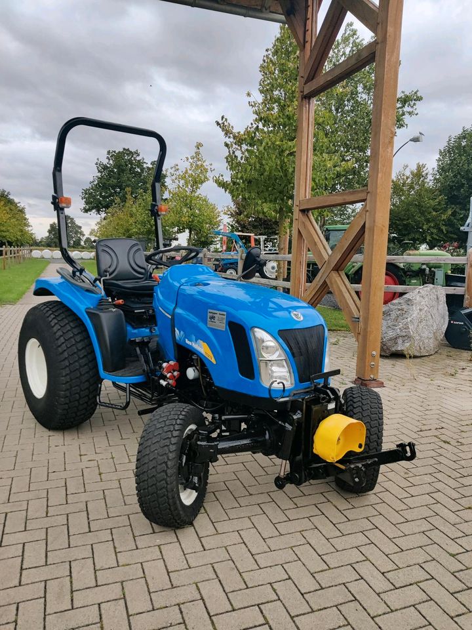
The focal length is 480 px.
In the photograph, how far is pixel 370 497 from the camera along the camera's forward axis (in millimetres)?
2918

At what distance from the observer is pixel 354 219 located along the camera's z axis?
4980mm

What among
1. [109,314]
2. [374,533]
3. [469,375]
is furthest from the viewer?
[469,375]

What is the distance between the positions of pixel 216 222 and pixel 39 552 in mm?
22362

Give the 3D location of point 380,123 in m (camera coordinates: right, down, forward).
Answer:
(1.36, -1.79, 4.51)

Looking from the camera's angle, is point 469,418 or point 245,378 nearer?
point 245,378

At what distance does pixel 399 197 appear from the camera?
25.1 m

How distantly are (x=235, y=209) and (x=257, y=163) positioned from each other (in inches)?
667

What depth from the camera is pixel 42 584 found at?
2.08 metres

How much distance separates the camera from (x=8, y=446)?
344 centimetres

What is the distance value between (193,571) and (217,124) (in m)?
10.5

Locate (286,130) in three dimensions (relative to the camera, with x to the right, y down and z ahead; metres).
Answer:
(1.02, -3.71, 9.68)

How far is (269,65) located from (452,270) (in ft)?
31.7

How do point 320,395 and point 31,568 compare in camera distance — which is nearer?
point 31,568

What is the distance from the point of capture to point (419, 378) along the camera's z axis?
5.59 m

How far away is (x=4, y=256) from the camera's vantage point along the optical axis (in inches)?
896

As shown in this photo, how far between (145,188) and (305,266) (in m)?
58.0

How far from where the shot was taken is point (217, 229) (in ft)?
83.3

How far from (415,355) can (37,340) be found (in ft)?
16.2

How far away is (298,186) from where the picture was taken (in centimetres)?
588

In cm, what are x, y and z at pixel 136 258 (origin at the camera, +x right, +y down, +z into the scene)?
(-89, -50, 426)

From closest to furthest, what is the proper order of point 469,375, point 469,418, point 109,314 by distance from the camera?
point 109,314 < point 469,418 < point 469,375

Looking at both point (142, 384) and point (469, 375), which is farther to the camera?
point (469, 375)
